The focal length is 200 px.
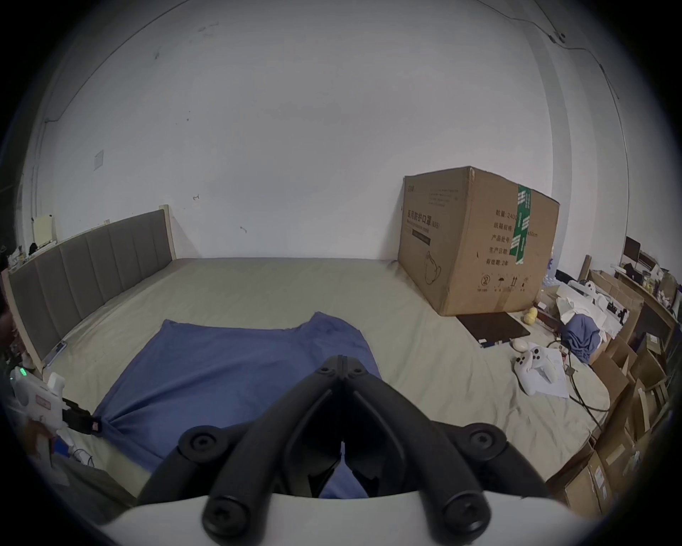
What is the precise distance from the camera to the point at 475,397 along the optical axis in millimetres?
322

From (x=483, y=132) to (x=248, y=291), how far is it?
1598mm

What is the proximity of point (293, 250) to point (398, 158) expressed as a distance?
2.603 feet

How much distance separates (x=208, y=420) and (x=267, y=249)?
3.279 ft

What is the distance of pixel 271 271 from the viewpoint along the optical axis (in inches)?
36.89

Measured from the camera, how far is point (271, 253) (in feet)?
3.79

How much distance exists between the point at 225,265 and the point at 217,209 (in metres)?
0.36

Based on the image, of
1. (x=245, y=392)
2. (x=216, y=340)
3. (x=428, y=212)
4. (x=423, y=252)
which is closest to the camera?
(x=245, y=392)

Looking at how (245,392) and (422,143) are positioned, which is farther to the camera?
(422,143)

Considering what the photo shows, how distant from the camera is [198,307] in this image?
59.8 centimetres

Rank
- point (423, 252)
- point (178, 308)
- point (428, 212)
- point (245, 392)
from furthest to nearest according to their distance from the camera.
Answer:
1. point (423, 252)
2. point (428, 212)
3. point (178, 308)
4. point (245, 392)

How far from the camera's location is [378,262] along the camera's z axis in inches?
44.41

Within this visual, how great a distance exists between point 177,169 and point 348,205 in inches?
45.20

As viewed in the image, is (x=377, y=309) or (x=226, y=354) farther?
(x=377, y=309)

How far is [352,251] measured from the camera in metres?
1.17

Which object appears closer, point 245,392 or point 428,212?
point 245,392

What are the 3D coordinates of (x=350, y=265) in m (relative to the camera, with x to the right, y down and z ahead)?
(0.049, -0.045, 1.055)

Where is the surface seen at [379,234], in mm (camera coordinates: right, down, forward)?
(226, -223, 1137)

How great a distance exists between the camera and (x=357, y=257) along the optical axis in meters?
1.19

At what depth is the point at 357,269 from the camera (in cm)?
100.1

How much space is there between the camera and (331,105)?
841 millimetres

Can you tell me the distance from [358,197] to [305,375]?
0.93 meters

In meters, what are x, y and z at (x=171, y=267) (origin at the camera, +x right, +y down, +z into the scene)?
(-1.027, -0.035, 0.951)
